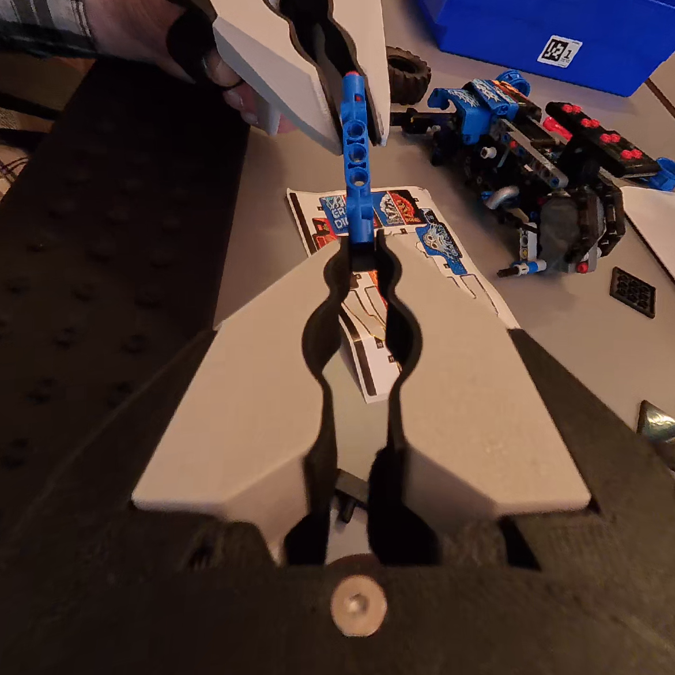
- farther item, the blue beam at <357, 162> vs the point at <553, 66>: The point at <553, 66>.
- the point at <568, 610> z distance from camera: 5.2 cm.
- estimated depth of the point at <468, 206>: 32.0 cm.
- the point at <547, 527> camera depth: 6.3 cm.
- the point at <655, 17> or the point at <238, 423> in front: The point at <238, 423>.
